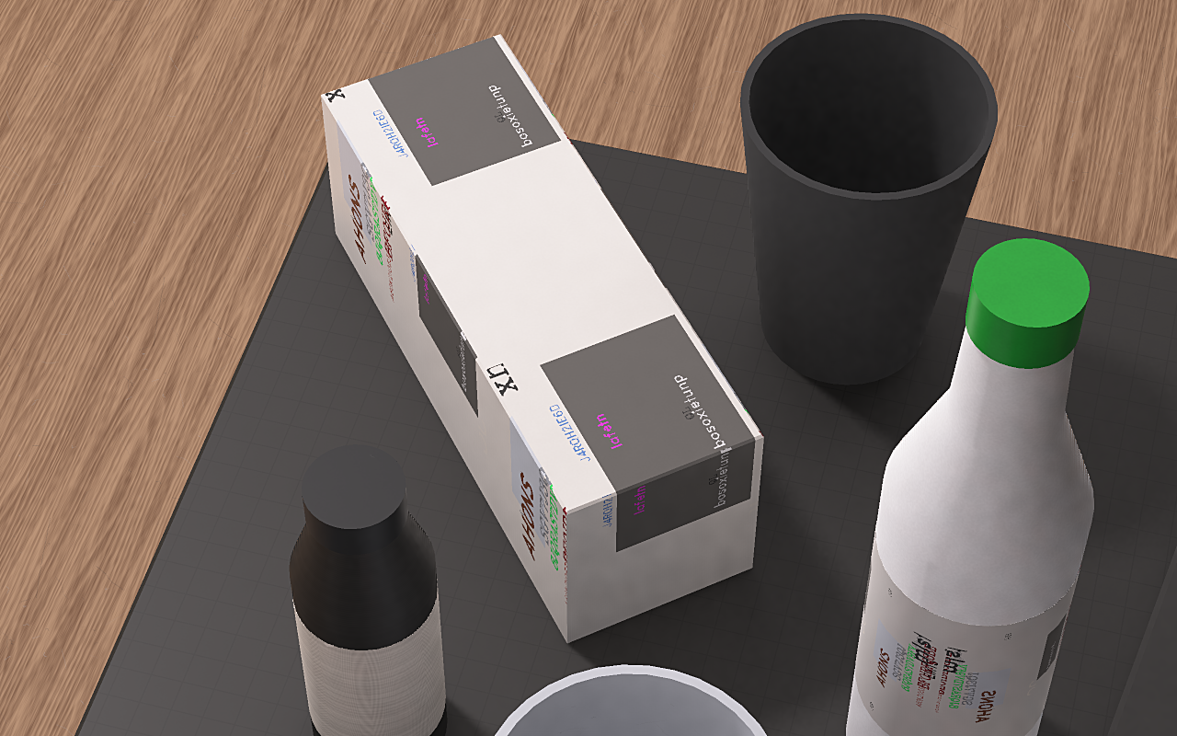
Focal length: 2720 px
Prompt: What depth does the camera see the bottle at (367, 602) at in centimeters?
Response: 79.7 cm

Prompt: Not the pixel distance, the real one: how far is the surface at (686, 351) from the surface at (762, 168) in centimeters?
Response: 6.6 cm

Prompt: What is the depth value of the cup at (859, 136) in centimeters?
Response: 96.4 cm

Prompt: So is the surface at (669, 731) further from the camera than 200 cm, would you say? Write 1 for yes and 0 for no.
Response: 0

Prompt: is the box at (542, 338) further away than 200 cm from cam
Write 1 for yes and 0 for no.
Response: 0

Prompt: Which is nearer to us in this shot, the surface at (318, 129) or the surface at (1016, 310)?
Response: the surface at (1016, 310)

